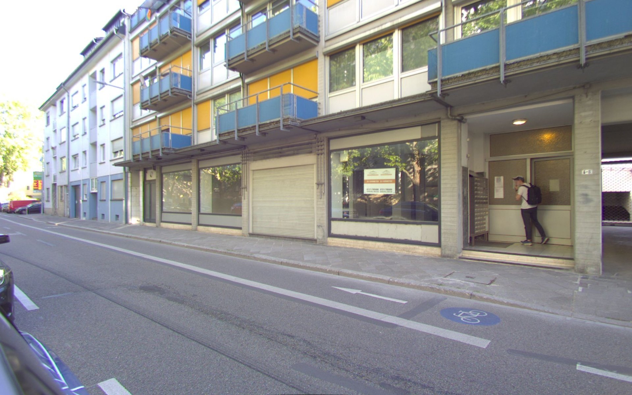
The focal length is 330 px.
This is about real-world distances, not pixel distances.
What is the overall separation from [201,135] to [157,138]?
6.71 ft

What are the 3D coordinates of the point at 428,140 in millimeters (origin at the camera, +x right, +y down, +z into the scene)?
(3011, -1410, 8464)

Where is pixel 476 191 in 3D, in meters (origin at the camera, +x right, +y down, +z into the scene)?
(4.19, -0.13, 8.29)

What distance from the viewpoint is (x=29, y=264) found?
27.4 ft

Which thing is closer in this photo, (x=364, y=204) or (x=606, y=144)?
(x=606, y=144)

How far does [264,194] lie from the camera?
1253 centimetres

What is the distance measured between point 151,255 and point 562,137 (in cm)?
1187

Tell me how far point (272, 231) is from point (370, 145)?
4989 mm

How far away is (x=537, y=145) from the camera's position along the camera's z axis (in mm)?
8790

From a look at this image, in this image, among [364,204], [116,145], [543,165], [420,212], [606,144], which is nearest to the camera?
[606,144]

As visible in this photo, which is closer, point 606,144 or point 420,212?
point 606,144

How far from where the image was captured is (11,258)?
9217mm

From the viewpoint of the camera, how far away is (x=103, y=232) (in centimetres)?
1765

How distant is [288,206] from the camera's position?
11636 mm

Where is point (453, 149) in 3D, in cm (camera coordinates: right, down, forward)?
(338, -107, 777)

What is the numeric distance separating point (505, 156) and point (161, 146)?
44.5ft

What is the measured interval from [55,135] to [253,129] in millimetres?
37687

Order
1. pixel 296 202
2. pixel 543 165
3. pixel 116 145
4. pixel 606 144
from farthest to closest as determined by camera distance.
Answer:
pixel 116 145, pixel 296 202, pixel 543 165, pixel 606 144

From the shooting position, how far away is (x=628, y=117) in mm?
6236

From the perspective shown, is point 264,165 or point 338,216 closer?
point 338,216

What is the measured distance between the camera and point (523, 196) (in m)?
8.66

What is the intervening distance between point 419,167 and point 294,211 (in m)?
7.14

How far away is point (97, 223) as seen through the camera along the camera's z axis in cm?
2412
